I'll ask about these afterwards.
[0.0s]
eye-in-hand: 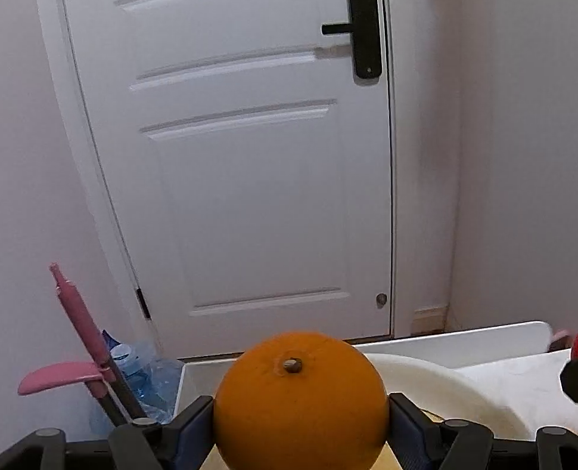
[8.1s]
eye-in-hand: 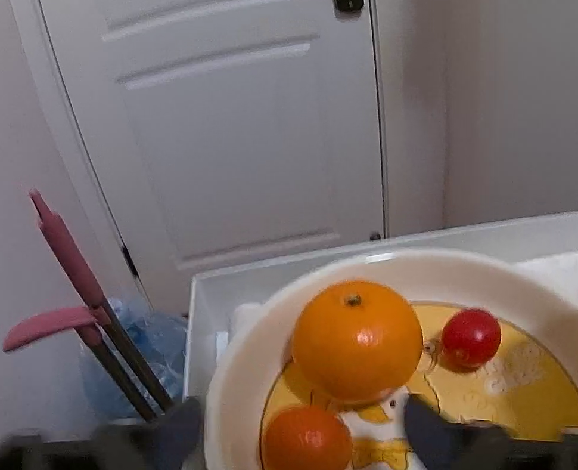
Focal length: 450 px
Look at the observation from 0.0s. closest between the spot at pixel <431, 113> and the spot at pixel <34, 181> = spot at pixel <34, 181>
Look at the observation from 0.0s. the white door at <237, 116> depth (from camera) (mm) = 1067
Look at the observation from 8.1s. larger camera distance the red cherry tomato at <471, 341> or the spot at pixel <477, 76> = spot at pixel <477, 76>
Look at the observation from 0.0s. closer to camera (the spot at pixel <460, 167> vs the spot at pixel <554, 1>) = spot at pixel <554, 1>
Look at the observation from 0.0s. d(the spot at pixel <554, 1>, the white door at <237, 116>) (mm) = 754
